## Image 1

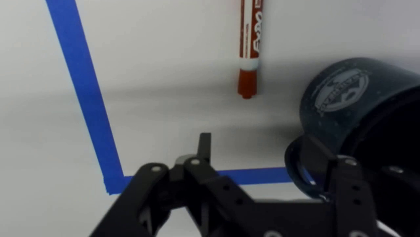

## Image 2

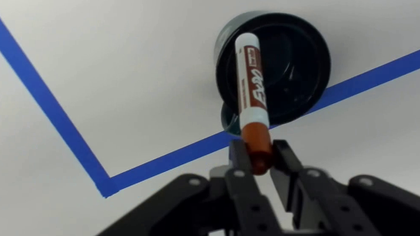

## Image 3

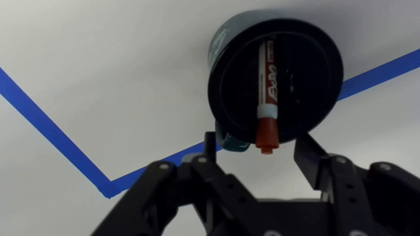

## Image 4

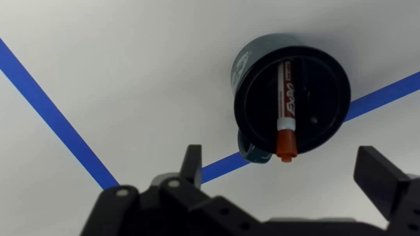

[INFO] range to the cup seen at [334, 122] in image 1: 17.3 cm
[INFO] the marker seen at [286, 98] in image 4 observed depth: 27.2 cm
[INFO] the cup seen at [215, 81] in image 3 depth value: 17.7 cm
